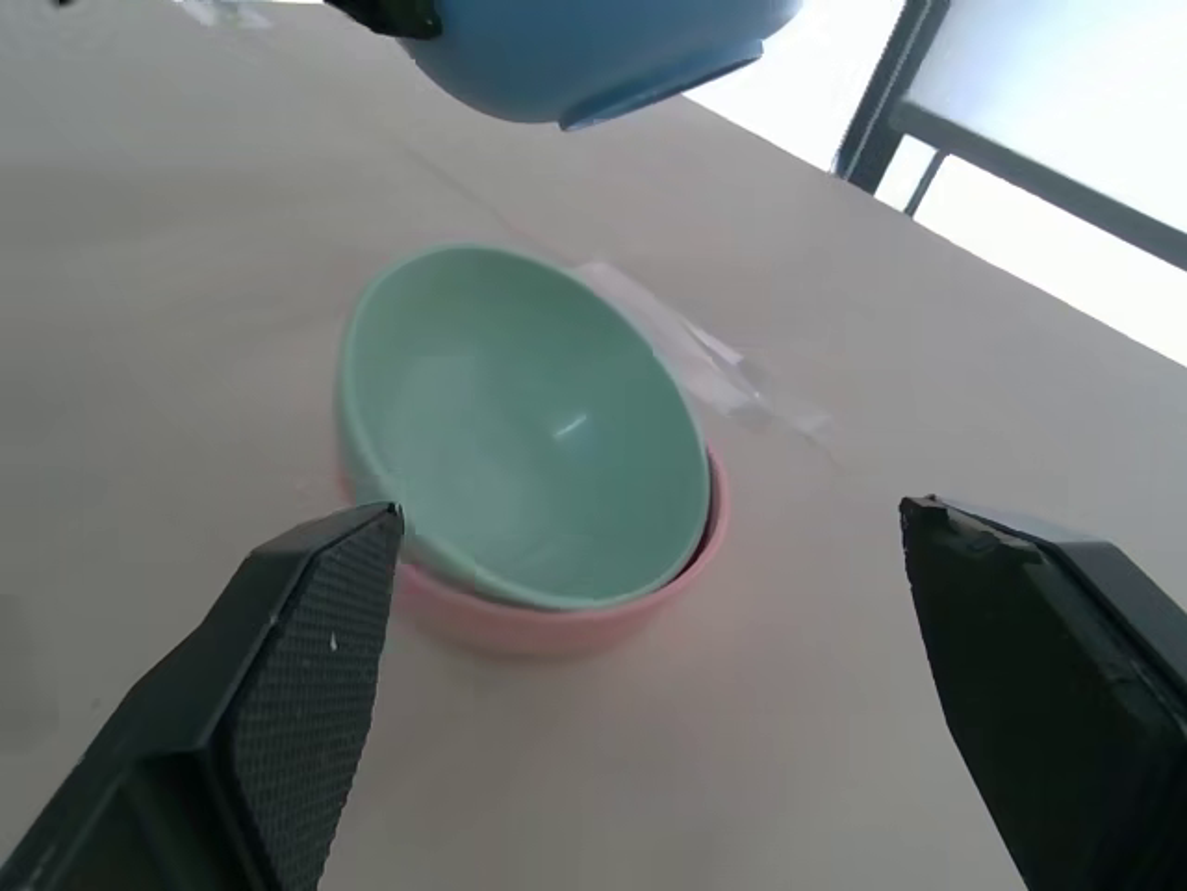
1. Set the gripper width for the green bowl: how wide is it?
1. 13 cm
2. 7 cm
1
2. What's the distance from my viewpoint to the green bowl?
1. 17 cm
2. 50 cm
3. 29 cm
3
